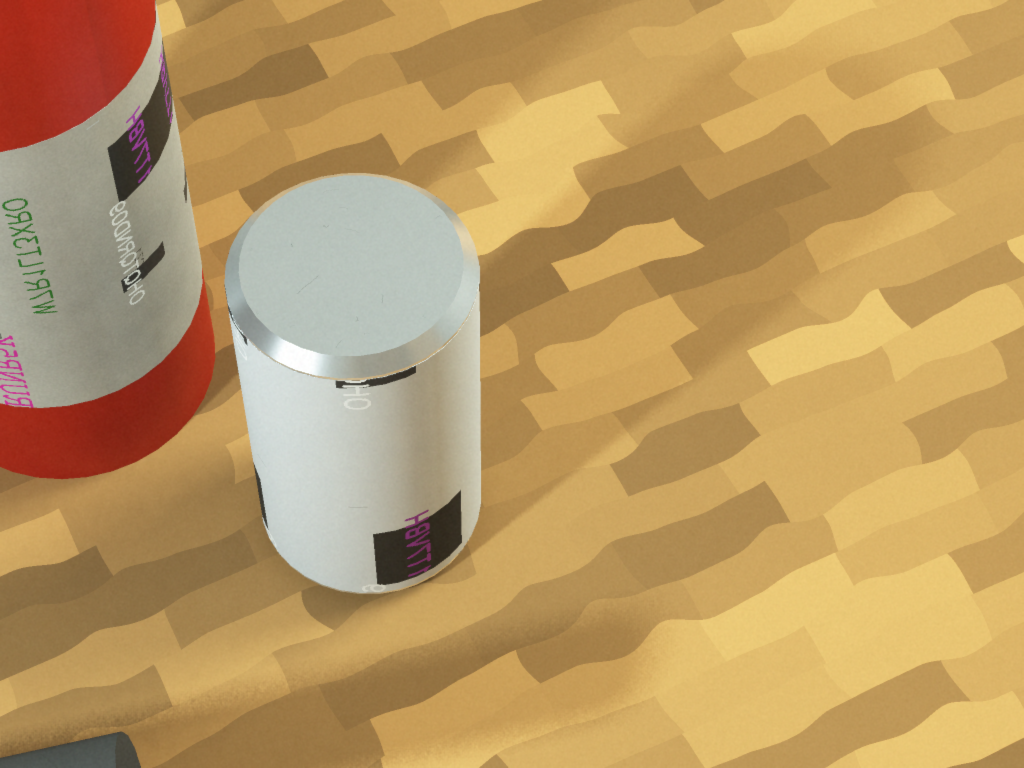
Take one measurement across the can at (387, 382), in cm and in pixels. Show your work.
Physical size ≈ 6.4 cm
Edges: (241, 384), (479, 382)
Apparent size = √((479 - 241)² + (384 - 382)²) = 238 px
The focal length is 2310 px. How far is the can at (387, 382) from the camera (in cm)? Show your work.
Depth = focal length × physical size / apparent size = 2310 × 6.4 / 238 = 62.1 cm
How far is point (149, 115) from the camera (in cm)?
60.4
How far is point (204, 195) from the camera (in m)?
0.762
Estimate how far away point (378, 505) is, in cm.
63.4
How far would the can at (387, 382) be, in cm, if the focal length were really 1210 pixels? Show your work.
Depth = focal length × physical size / apparent size = 1210 × 6.4 / 238 = 32.5 cm
